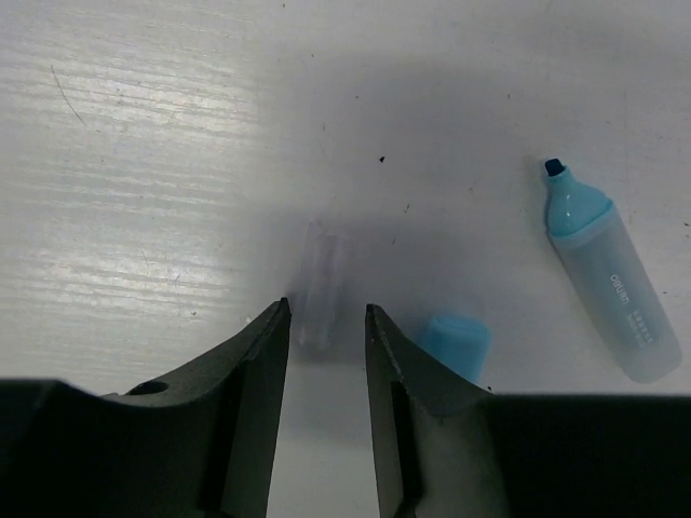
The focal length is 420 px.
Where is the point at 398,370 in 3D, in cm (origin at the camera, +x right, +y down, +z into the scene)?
(1.1, 2.2, 8.7)

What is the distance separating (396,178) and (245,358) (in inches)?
3.19

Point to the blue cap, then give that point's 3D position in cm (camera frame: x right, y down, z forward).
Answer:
(454, 343), at (3.9, 2.9, 14.8)

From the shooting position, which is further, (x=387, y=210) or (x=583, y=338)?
(x=583, y=338)

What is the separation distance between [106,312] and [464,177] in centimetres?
13.3

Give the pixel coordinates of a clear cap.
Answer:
(319, 286)

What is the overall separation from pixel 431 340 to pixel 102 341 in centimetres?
11.8

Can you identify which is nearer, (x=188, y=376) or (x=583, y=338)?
(x=188, y=376)

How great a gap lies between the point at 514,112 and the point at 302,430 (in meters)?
0.142

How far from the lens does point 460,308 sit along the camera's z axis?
161mm

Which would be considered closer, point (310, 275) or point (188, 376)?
point (188, 376)

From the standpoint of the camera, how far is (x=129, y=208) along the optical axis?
137 millimetres

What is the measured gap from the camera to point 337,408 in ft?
0.553

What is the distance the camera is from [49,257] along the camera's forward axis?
13.9 centimetres

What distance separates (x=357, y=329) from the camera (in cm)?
15.9

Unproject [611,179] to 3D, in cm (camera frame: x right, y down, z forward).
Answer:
(9.7, -3.0, 15.1)

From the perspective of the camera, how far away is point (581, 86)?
0.140m

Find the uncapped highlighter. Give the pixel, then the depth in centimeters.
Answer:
[611,280], 15.4 centimeters

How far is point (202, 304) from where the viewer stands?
150mm

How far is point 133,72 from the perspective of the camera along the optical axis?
0.412ft
